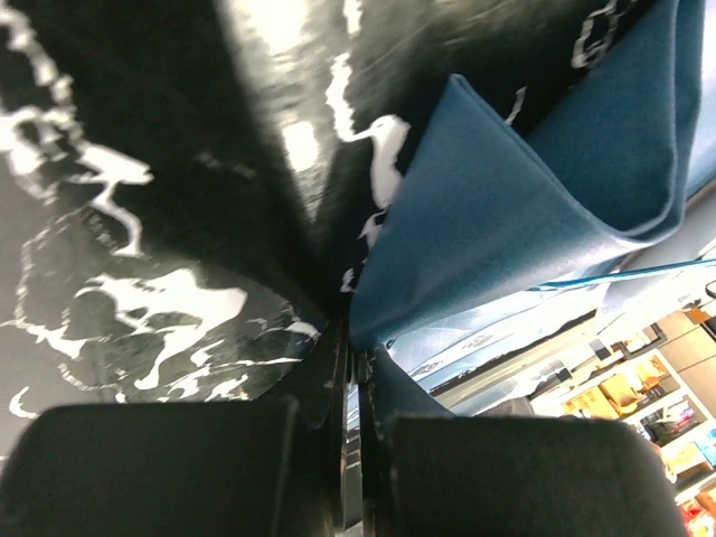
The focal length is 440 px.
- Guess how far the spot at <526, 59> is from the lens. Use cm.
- 8.2 centimeters
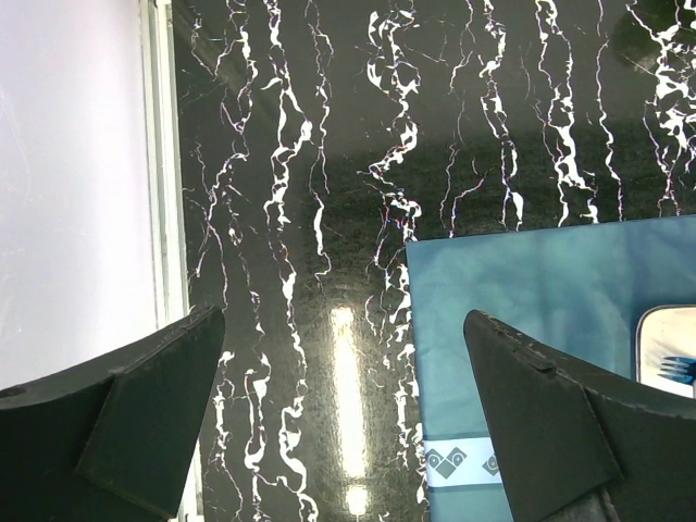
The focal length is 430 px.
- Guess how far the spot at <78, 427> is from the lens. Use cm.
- 7.1 centimeters
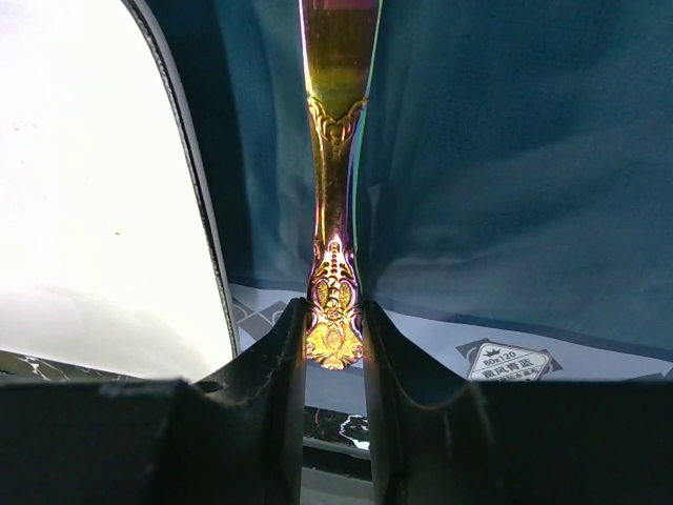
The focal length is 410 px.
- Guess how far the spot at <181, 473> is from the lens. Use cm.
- 4.0 centimeters
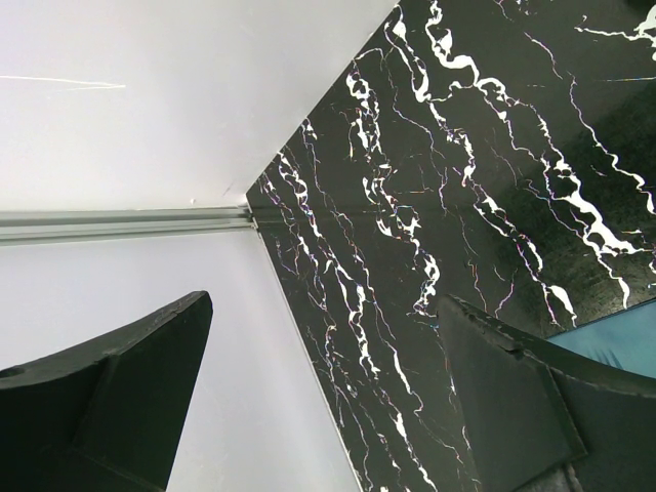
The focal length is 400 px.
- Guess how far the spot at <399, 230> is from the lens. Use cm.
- 44.8 centimeters
